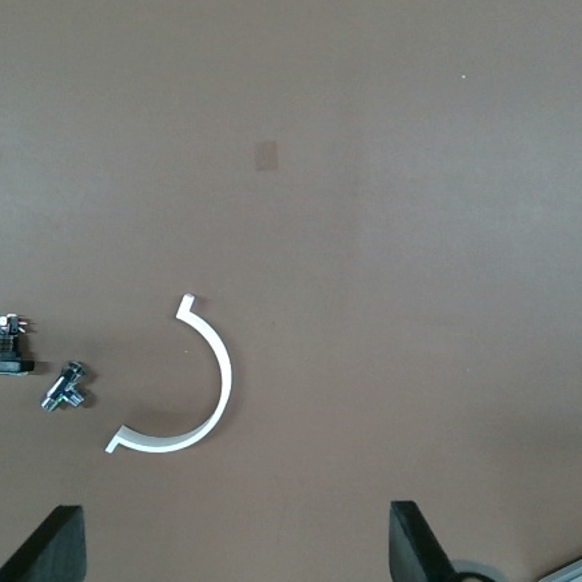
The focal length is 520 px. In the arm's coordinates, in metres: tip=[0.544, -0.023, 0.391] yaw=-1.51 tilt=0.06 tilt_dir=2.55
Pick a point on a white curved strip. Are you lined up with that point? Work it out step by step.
White curved strip: pixel (127, 437)
Spot straight below the gripper: (276, 327)
Error right in the picture ~ -0.163 m
Error up in the picture ~ -0.115 m
Picture right, in the arm's axes = (cos(yaw), sin(yaw)) = (cos(-1.51), sin(-1.51)) = (0.061, -0.998)
Picture up, in the arm's axes = (-sin(yaw), cos(yaw)) = (0.998, 0.061)
Move = error right * picture right + error up * picture up = -0.163 * (0.061, -0.998) + (-0.115) * (0.998, 0.061) = (-0.125, 0.156) m
Target = tip + move = (0.544, -0.023) + (-0.125, 0.156) = (0.419, 0.133) m
Length of the move = sqrt((-0.125)**2 + 0.156**2) = 0.200 m
Lined up (within 0.02 m)? 0.200 >= 0.02, so no
